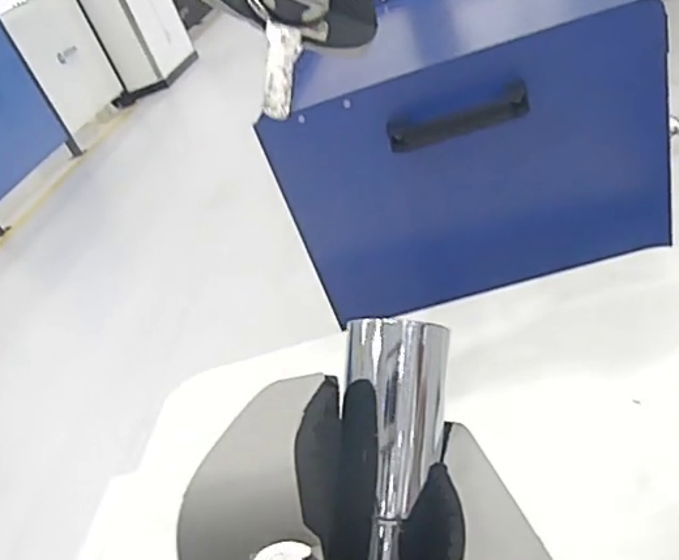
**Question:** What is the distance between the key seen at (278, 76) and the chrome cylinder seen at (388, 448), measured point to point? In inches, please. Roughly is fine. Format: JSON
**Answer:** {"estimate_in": 5}

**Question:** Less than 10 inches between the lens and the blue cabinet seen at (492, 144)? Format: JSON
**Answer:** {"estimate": false}

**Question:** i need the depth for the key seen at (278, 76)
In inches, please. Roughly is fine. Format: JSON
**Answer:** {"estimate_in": 8}

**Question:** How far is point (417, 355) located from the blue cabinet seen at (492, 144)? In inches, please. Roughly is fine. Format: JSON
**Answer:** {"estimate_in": 24}

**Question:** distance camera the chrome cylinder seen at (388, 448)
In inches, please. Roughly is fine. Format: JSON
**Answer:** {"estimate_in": 4}

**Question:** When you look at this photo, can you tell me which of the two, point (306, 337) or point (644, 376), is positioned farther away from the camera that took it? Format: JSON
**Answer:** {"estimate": "point (306, 337)"}

